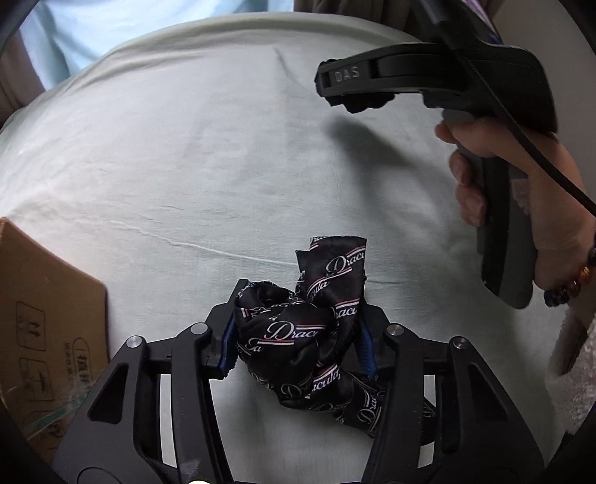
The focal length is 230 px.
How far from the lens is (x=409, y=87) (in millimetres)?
67

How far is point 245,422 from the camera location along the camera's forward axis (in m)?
0.086

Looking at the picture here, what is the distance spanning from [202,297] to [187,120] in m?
0.168

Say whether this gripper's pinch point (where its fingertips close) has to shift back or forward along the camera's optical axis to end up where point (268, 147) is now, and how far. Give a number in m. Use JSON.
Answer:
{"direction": "forward", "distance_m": 0.043}

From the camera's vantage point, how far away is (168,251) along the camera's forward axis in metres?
0.127

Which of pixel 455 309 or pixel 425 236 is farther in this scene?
pixel 425 236

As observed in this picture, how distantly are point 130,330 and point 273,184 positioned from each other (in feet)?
0.446

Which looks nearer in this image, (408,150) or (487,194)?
(487,194)

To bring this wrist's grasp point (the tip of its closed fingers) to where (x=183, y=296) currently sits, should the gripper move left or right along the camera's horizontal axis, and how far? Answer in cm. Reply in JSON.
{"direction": "left", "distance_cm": 6.5}

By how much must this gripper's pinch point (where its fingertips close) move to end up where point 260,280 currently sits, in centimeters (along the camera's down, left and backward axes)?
(-0.7, 2.1, 0.6)

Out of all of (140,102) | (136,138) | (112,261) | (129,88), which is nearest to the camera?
(112,261)

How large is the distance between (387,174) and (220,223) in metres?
0.130

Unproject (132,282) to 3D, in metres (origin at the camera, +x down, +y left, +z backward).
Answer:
(0.033, 0.104, -0.115)

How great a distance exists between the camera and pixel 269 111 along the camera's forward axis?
0.195 metres

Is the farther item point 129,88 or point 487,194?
point 129,88

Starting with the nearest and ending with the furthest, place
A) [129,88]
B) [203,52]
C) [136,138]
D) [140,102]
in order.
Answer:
[136,138]
[140,102]
[129,88]
[203,52]

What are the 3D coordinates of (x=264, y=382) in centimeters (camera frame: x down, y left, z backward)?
(6.2, 1.3, -7.7)

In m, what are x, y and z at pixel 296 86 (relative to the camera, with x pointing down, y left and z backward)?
(-0.162, 0.001, -0.222)

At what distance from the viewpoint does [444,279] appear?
0.132 meters

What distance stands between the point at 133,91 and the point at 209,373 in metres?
0.363

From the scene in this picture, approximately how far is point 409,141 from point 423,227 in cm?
9.6

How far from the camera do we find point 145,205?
14.1cm

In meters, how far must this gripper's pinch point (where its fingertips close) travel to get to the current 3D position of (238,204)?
0.066

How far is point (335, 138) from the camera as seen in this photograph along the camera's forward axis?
18.4 cm

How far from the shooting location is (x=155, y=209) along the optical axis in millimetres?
140

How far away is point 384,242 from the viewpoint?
0.141 m

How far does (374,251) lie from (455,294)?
0.069m
